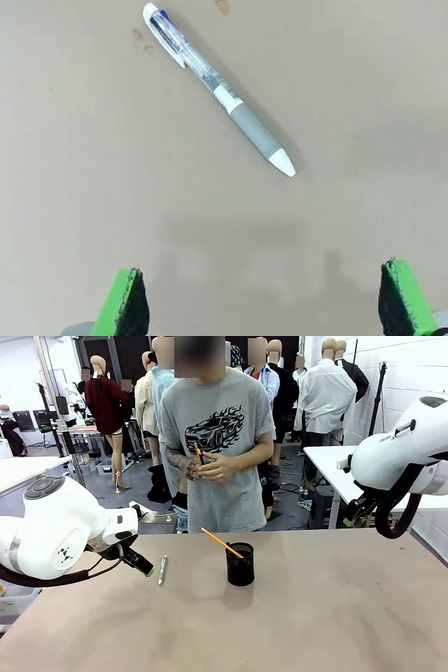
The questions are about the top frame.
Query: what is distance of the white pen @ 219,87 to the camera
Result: About 24.6 cm from the camera.
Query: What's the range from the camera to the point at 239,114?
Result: Roughly 24.2 cm.
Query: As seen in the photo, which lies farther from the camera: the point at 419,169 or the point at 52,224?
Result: The point at 52,224 is farther.
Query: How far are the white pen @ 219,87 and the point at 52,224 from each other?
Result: The distance is about 13.8 cm.
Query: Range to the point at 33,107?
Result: 27.9 cm, roughly.
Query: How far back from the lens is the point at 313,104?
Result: That's 24.2 cm.
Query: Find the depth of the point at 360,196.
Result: About 23.1 cm.
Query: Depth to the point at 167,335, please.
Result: It's roughly 24.4 cm from the lens.
